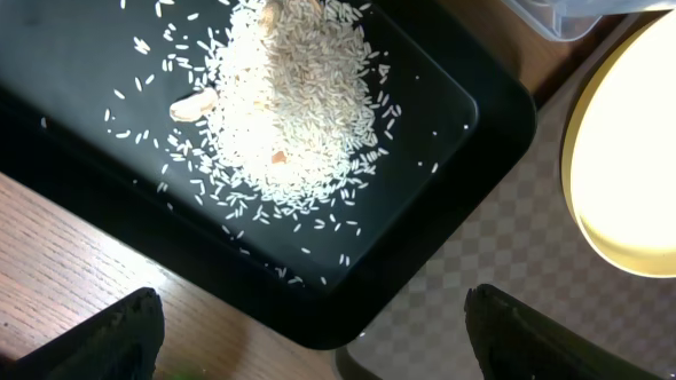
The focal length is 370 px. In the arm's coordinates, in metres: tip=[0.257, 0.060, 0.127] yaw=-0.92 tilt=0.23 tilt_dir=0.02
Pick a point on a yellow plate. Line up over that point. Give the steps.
Yellow plate: pixel (619, 152)
Spot straight below the gripper: (281, 171)
Error right in the image ~ 0.224 m
Error up in the image ~ 0.009 m
Image right, in the arm's axes = (cos(yaw), sin(yaw)) = (cos(-0.92), sin(-0.92)) = (0.606, -0.796)
Image up, in the arm's axes = (-sin(yaw), cos(yaw)) = (0.796, 0.606)
Move = error right * image right + error up * image up = 0.224 * (0.606, -0.796) + 0.009 * (0.796, 0.606) = (0.143, -0.173) m
Target = tip + move = (0.257, 0.060) + (0.143, -0.173) = (0.400, -0.113) m
Distance to move = sqrt(0.143**2 + (-0.173)**2) = 0.224 m
Lined up before moving (within 0.02 m)? 0.224 >= 0.02, so no
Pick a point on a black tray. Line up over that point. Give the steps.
Black tray: pixel (53, 34)
Spot straight below the gripper: (281, 171)
Error right in the image ~ -0.116 m
Error up in the image ~ 0.076 m
Image right, in the arm's axes = (cos(yaw), sin(yaw)) = (cos(-0.92), sin(-0.92)) = (0.606, -0.796)
Image up, in the arm's axes = (-sin(yaw), cos(yaw)) = (0.796, 0.606)
Move = error right * image right + error up * image up = -0.116 * (0.606, -0.796) + 0.076 * (0.796, 0.606) = (-0.010, 0.138) m
Target = tip + move = (0.257, 0.060) + (-0.010, 0.138) = (0.247, 0.198) m
Distance to move = sqrt((-0.010)**2 + 0.138**2) = 0.138 m
Lined up before moving (within 0.02 m)? 0.138 >= 0.02, so no
